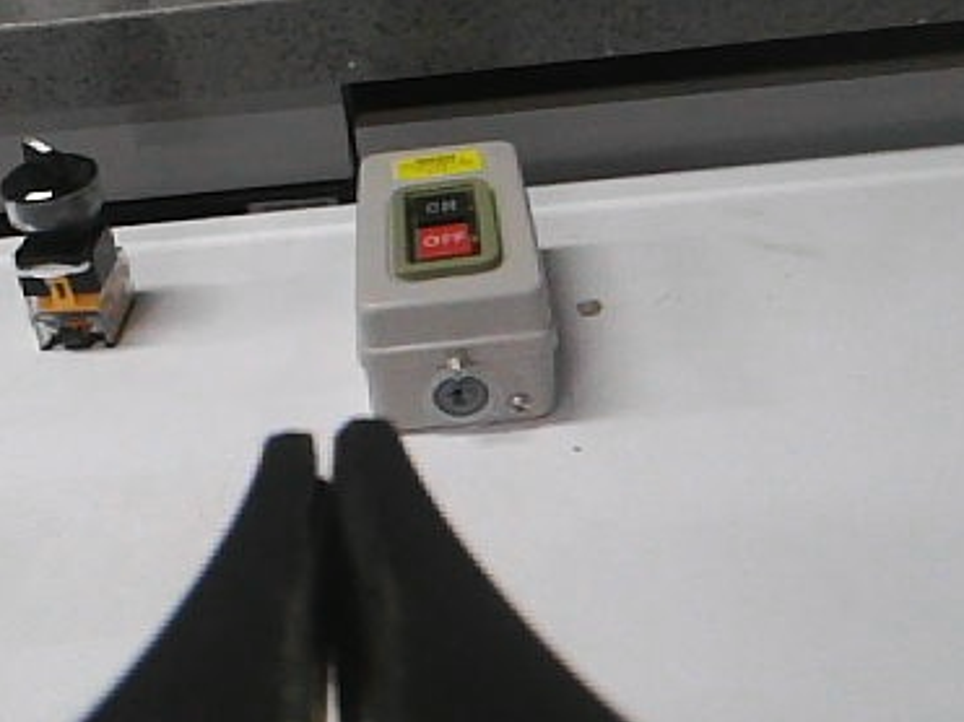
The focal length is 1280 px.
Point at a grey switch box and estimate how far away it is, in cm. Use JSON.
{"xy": [458, 336], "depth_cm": 37.5}
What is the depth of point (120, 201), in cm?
54.9
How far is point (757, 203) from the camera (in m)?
0.486
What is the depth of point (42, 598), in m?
0.357
